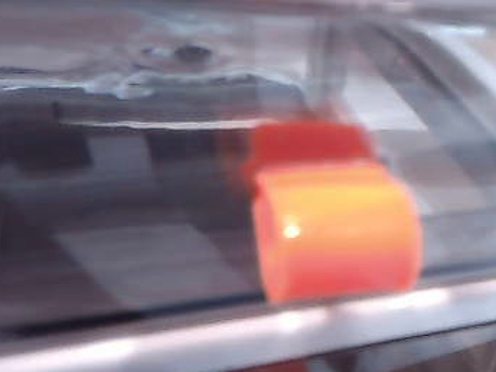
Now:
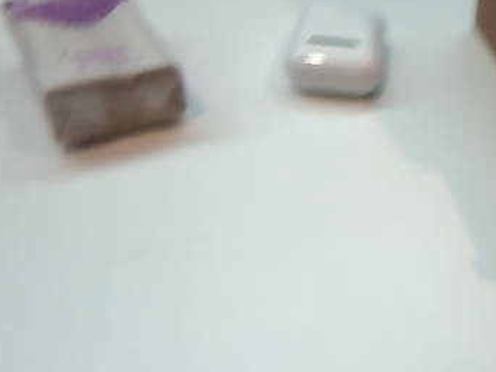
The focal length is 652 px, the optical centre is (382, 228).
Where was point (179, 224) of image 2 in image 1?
out of view
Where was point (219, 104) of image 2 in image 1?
out of view
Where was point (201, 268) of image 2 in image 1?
out of view
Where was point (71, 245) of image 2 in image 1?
out of view
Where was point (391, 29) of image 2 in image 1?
out of view
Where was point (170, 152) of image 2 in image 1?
out of view
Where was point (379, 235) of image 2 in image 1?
out of view
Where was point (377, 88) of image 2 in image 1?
out of view
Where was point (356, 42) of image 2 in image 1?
out of view
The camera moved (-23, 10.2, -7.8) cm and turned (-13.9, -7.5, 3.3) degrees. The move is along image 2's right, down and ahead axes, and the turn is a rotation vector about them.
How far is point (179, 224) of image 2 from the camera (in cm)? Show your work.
Same point in image 1: out of view, so can't triangulate
Depth ≈ 24.0 cm
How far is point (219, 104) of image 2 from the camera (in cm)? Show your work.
Same point in image 1: out of view, so can't triangulate
Depth ≈ 28.7 cm
